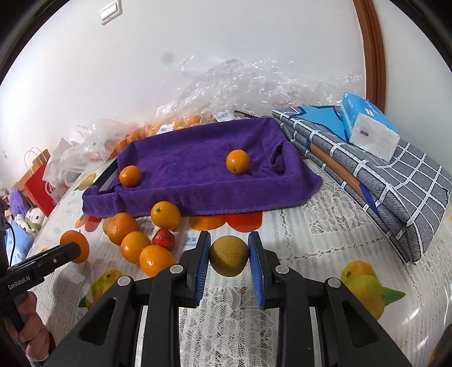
Prompt: A lid slides in horizontally and hides the yellow-green fruit @ <228, 254> only after hiding the yellowish fruit @ <356, 268>. From which side of the image does it enter: right or left?
Response: Right.

Prompt: Turn this picture upside down. Is the yellow-green fruit @ <228, 254> then on the right or left of the yellowish fruit @ <356, 268>?
Response: Right.

